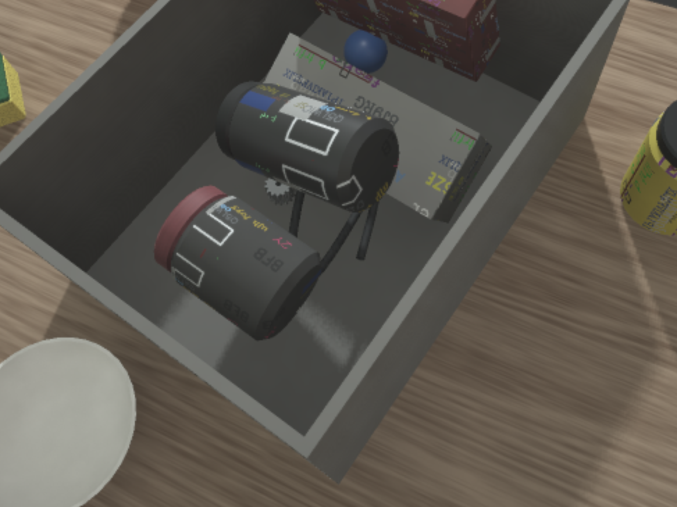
**Question:** How far off is the ball at [364, 52] from the gear at [278, 192]?
**Answer:** around 0.146 m

**Question:** Is the camera more than 1 m away from the gear at [278, 192]? (yes/no)
**Answer:** no

**Question:** I need the actual distance from point [181, 32] to point [356, 320], not the on-screen one.
**Answer:** around 0.278 m

**Question:** Please report the distance between the lens and the ball at [364, 52].
**Answer:** around 0.596 m

**Question:** From where the camera stands, is point [32, 307] or point [270, 331] closer?
**Answer:** point [270, 331]

**Question:** Camera distance of point [181, 32]?
**Answer:** around 0.559 m

